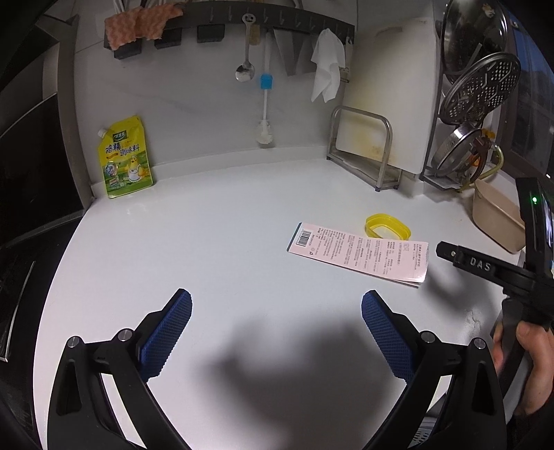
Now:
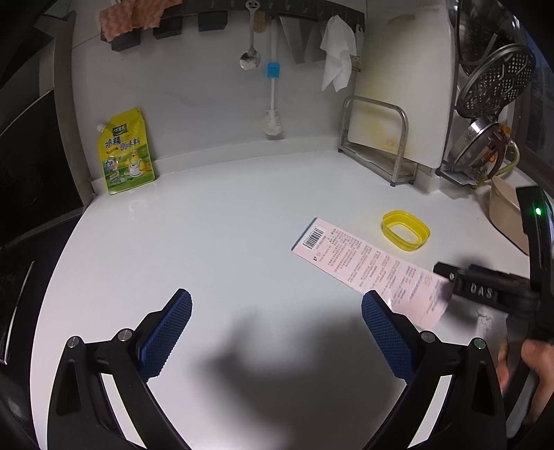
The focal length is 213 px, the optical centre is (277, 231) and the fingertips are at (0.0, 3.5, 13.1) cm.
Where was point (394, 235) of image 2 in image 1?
[376, 235]
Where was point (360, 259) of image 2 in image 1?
[348, 246]
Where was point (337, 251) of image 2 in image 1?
[328, 243]
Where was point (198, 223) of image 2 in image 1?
[196, 225]
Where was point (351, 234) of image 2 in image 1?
[335, 230]
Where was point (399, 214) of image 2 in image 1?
[382, 217]
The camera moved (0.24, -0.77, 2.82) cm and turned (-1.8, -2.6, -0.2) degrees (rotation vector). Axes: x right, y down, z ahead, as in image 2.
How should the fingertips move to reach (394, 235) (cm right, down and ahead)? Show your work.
Match in image 1: (376, 235)
Lens distortion: too large to triangulate
Depth ≈ 25.9 cm
Right of the camera ≈ 16.0 cm
Down from the camera ≈ 0.5 cm
From the fingertips = (right, down, depth) - fingertips = (16.0, 0.5, 25.9) - (0.0, 3.5, 13.1) = (16.0, -3.0, 12.8) cm
Between the fingers? no
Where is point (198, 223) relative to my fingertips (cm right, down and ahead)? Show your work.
Match in image 1: (196, 225)
Lens distortion: small
Without the rotation = (196, 225) rotated by (1.8, 2.6, 0.2) degrees = (207, 218)
Parallax in x = 207 - 198 = 9 px, too small to triangulate
Depth ≈ 29.4 cm
Right of the camera ≈ -11.5 cm
Down from the camera ≈ -1.3 cm
From the fingertips = (right, down, depth) - fingertips = (-11.5, -1.3, 29.4) - (0.0, 3.5, 13.1) = (-11.5, -4.8, 16.3) cm
Between the fingers? no
